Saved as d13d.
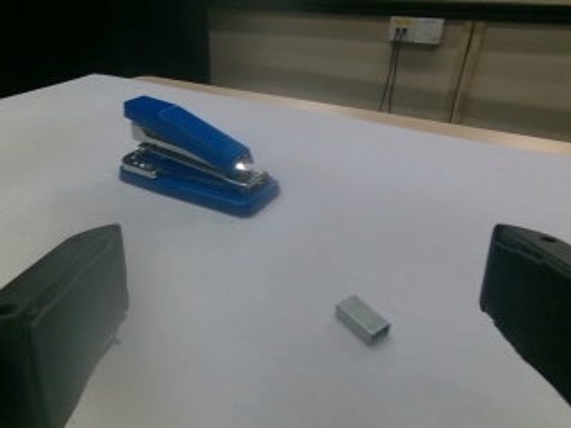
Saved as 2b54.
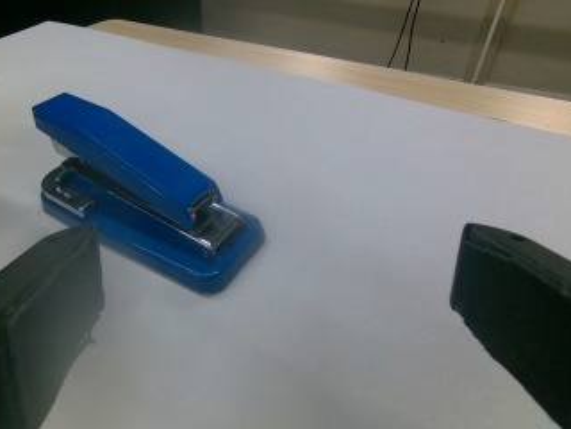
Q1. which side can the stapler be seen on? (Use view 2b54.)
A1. Left

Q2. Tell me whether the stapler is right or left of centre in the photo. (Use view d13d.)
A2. Left

